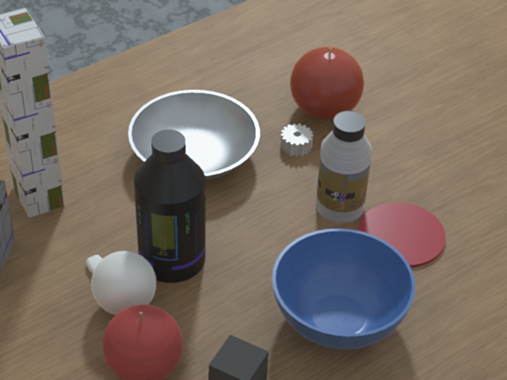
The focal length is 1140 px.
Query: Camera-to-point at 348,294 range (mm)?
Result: ~1058 millimetres.
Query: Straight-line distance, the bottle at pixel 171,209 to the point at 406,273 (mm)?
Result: ~218 millimetres.
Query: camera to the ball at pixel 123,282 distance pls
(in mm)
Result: ~998 millimetres.
